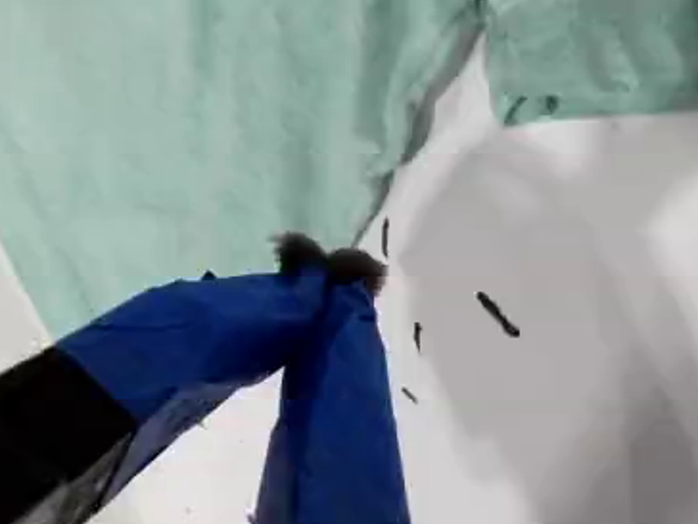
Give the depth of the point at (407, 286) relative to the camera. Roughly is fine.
I'd say 27cm.
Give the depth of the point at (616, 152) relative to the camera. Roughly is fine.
I'd say 23cm.
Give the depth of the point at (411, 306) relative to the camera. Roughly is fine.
I'd say 27cm.
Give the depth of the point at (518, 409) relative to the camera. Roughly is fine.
I'd say 25cm.
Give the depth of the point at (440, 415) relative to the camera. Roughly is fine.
I'd say 27cm.
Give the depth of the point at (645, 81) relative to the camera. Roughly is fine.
I'd say 22cm.
